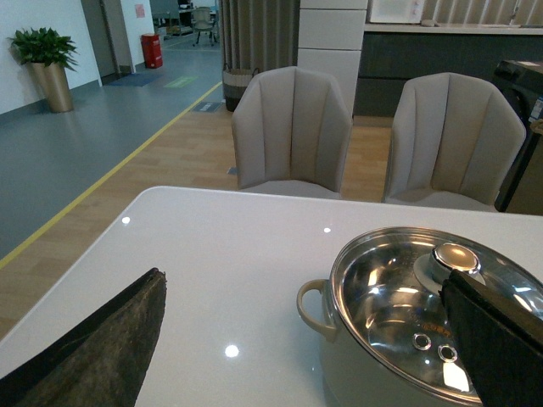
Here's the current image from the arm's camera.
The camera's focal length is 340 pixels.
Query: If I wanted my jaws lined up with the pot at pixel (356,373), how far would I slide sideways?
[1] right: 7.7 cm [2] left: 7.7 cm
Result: [1] right: 7.7 cm
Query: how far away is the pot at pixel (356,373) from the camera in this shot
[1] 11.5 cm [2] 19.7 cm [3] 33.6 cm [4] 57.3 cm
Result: [3] 33.6 cm
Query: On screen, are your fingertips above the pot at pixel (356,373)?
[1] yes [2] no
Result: [1] yes
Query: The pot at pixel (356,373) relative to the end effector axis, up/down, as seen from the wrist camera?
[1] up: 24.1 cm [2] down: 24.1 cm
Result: [2] down: 24.1 cm
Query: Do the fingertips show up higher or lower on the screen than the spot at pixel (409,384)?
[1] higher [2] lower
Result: [1] higher
